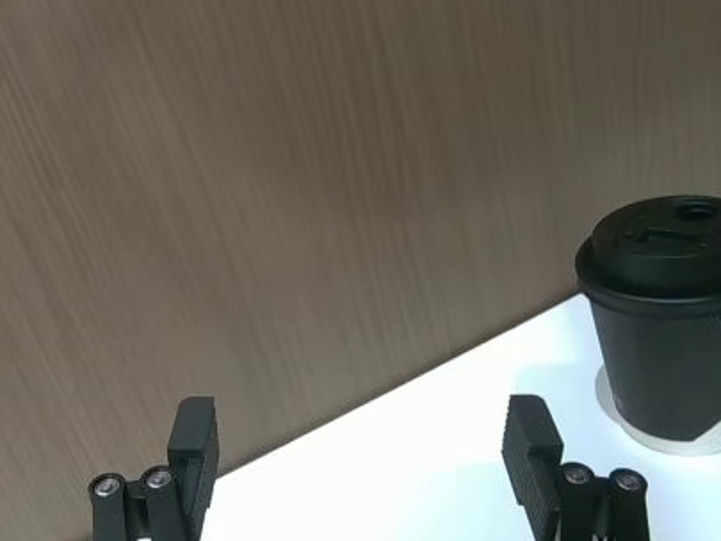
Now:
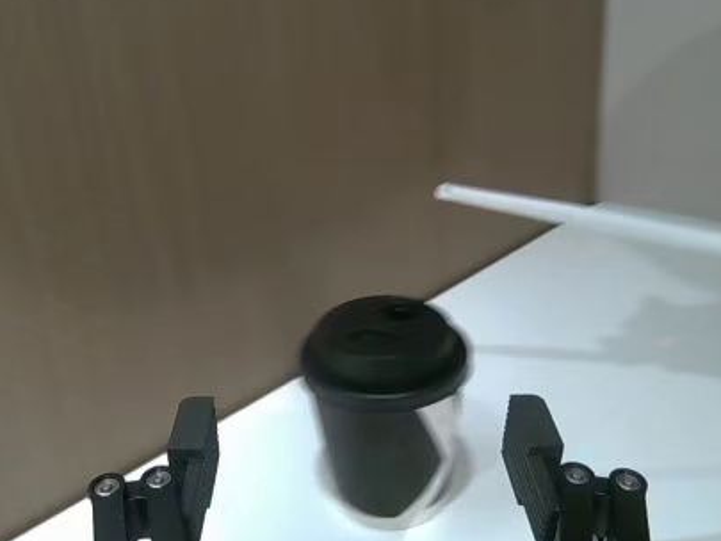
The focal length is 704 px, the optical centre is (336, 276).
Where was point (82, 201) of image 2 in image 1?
[351, 113]
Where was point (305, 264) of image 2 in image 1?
[581, 174]
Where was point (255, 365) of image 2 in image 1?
[526, 282]
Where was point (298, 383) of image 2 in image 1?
[573, 303]
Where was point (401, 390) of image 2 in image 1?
[697, 294]
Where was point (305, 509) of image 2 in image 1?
[582, 428]
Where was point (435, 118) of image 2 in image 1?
out of view
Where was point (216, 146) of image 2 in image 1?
[482, 48]
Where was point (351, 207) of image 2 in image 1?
[634, 109]
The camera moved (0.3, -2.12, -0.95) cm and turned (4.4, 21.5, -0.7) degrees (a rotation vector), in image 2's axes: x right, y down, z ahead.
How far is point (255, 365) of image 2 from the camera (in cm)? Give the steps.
Same point in image 1: (526, 282)
Lens distortion: small
Corrected for the turn = (526, 282) rotated by (-4.4, -21.5, 0.7) degrees = (257, 337)
Disparity in y = 337 - 365 = -28 px
Pixels from centre = 337 - 276 = 61 px
Depth = (focal length * move down - pixels from centre * move ahead) / disparity = (704 * (-2.12) - 61 * (-0.95)) / (-28) = (-1492.48 - (-57.95)) / (-28) = -1434.53 / (-28) = 51.2 cm
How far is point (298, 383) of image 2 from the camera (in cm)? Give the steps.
Same point in image 1: (573, 303)
Lens distortion: small
Corrected for the turn = (573, 303) rotated by (-4.4, -21.5, 0.7) degrees = (300, 356)
Disparity in y = 356 - 383 = -27 px
Pixels from centre = 356 - 276 = 80 px
Depth = (focal length * move down - pixels from centre * move ahead) / disparity = (704 * (-2.12) - 80 * (-0.95)) / (-27) = (-1492.48 - (-76)) / (-27) = -1416.48 / (-27) = 52.5 cm
